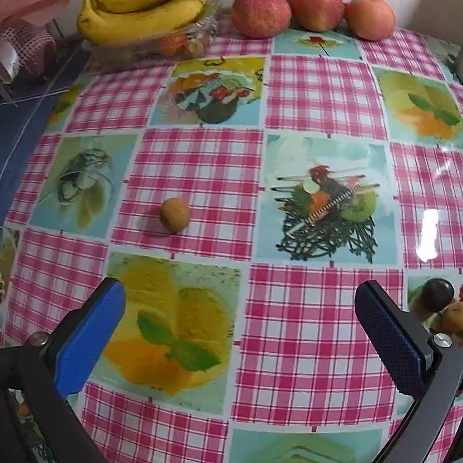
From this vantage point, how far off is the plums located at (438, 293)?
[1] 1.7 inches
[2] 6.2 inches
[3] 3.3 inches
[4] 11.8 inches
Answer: 2
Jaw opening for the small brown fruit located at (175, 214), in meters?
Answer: 0.024 meters
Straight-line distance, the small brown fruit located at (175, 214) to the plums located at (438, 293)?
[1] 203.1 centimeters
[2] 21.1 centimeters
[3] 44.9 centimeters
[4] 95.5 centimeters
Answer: 2
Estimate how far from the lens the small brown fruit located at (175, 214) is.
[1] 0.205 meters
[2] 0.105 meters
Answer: 1
